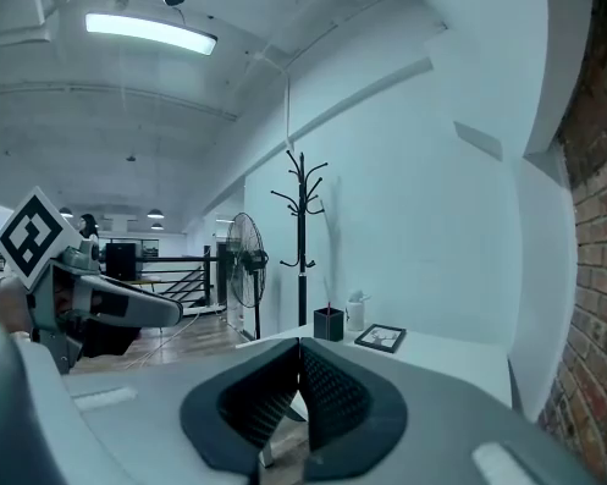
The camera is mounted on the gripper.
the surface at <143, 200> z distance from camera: 15ft
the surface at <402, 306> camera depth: 3ft
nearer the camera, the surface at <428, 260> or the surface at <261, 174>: the surface at <428, 260>
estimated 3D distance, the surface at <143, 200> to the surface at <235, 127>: 14ft
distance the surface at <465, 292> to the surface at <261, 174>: 7ft
